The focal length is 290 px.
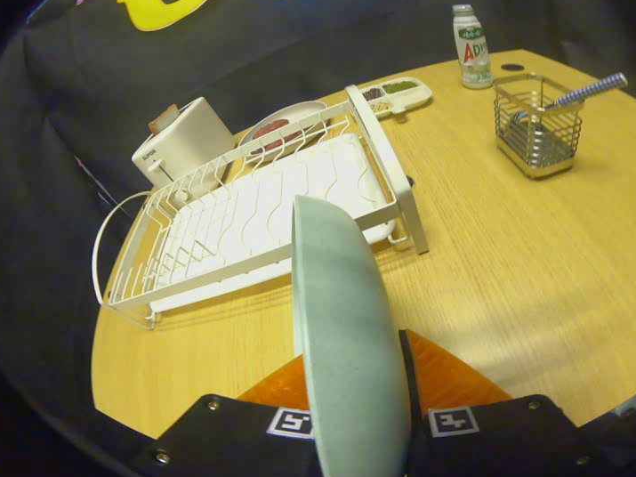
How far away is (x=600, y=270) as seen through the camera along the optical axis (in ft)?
0.491

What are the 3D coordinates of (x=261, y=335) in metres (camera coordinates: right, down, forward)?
(-0.059, 0.106, 0.266)

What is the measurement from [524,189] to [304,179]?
292 mm

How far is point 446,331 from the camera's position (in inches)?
7.52

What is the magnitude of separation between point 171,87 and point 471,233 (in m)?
0.852

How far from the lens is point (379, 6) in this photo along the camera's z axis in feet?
1.711

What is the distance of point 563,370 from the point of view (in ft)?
0.404

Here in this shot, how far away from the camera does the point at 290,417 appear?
0.228 ft

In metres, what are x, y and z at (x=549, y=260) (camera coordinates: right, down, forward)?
(0.186, 0.024, 0.183)

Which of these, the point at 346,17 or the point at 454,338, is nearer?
the point at 454,338

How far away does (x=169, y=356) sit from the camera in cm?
29.9

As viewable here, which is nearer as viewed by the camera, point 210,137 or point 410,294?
point 410,294

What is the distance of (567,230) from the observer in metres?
0.189

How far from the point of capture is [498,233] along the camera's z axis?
0.226 metres

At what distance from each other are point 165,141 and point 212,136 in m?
0.133

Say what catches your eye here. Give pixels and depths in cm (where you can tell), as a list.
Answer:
- plate [346,335]: 7.5 cm
- spoon [581,93]
- little tray [398,94]: 47.2 cm
- small bottle [471,46]: 34.1 cm
- white toaster [184,141]: 44.8 cm
- wire basket [537,128]

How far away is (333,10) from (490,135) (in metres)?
0.599

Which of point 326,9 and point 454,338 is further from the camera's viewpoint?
point 326,9
